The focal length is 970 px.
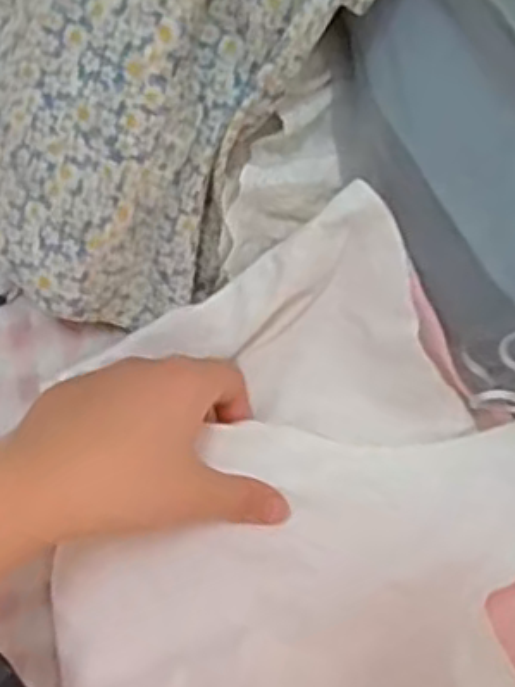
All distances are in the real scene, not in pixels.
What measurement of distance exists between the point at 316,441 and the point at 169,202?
128 millimetres

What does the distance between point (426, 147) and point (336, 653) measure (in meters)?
0.225

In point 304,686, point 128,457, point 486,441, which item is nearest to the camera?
point 128,457

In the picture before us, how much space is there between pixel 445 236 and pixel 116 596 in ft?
0.704

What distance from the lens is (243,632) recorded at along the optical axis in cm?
41.9

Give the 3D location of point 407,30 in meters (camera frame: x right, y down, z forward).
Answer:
(0.065, -0.138, 0.439)

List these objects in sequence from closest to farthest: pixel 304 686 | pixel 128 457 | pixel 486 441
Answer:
1. pixel 128 457
2. pixel 304 686
3. pixel 486 441

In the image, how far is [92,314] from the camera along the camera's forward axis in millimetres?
446

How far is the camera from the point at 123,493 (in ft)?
1.174

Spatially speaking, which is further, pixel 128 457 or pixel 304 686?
pixel 304 686

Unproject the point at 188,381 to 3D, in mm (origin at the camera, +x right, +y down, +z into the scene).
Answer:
(-28, 15, 393)

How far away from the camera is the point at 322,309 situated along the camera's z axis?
1.505 feet

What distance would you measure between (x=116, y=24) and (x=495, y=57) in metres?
0.167

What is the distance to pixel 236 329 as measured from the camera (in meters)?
0.440

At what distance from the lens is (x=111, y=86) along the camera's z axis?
0.401 m

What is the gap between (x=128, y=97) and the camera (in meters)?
0.399

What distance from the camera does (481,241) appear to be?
1.433 feet

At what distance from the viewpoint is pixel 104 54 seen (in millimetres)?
400

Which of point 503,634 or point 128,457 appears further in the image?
point 503,634

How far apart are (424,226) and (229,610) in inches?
7.45

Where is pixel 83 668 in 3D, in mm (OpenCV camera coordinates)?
(-75, 141, 413)

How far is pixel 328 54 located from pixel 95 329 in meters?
0.169

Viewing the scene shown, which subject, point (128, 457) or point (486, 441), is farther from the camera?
point (486, 441)
